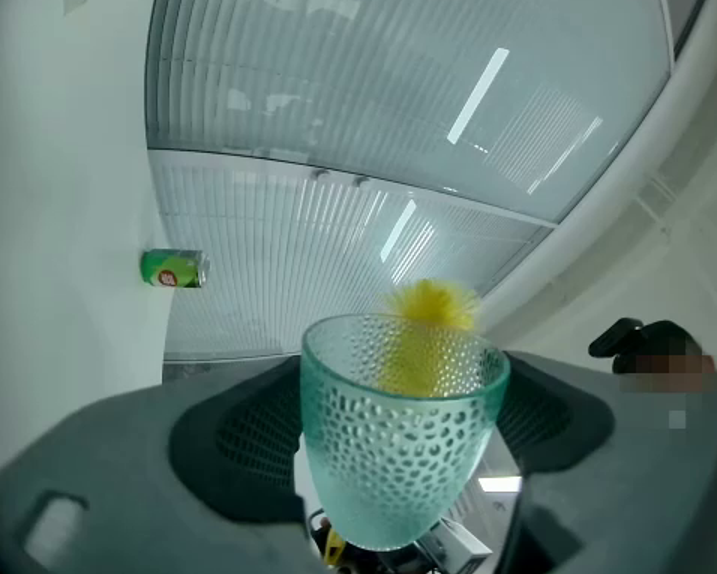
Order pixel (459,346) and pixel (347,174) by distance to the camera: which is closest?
Pixel (459,346).
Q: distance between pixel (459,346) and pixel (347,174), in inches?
18 inches.
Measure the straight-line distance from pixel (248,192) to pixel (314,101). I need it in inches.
10 inches.
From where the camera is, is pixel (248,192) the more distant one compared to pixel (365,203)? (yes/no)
No.
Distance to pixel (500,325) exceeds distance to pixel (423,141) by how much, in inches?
80 inches.
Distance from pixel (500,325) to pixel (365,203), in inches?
105 inches.
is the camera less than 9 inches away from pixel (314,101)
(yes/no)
No.
